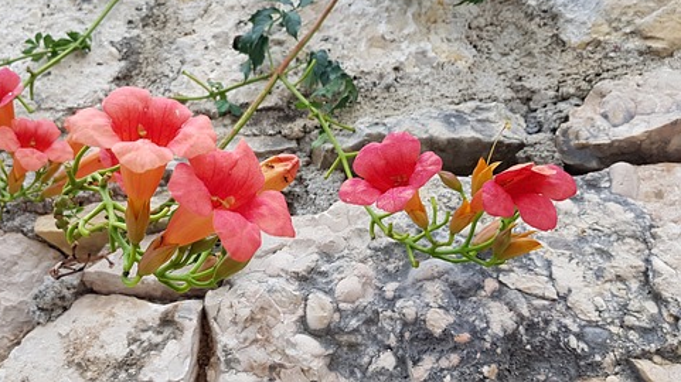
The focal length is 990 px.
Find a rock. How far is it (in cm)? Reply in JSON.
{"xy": [443, 133], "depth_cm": 59.6}
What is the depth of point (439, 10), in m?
0.685
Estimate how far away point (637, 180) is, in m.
0.539
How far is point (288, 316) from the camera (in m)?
0.517
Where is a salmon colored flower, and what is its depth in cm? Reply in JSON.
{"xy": [142, 143], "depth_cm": 44.1}
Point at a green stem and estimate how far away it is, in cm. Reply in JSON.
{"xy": [290, 57], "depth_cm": 64.5}
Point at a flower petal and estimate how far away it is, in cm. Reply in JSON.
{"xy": [142, 154], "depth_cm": 43.2}
